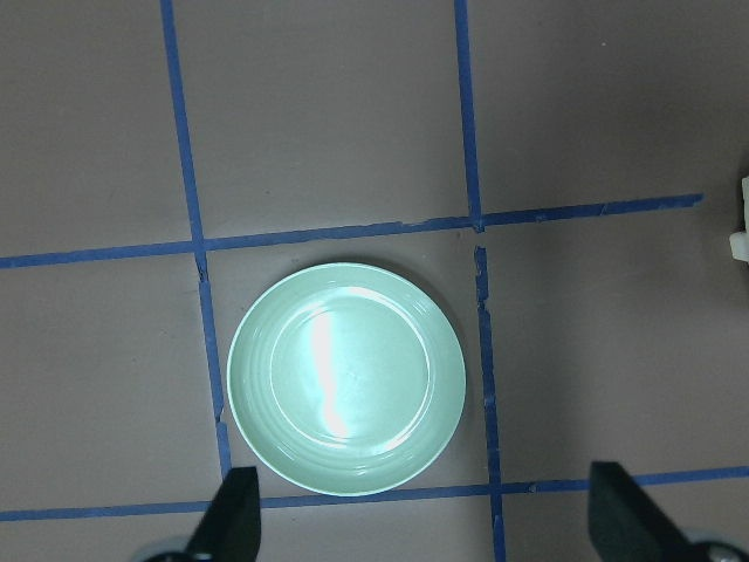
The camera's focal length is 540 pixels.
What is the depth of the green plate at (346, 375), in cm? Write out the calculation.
True size ≈ 20.4 cm
Edge pixels: (262, 295), (429, 463)
Size in the image = √((429 − 262)² + (463 − 295)²) = 237 px
Depth = focal length × true size ÷ size in the image = 540 × 20.4 ÷ 237 = 46.5 cm
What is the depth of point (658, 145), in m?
0.45
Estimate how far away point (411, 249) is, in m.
0.47
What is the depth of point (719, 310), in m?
0.46
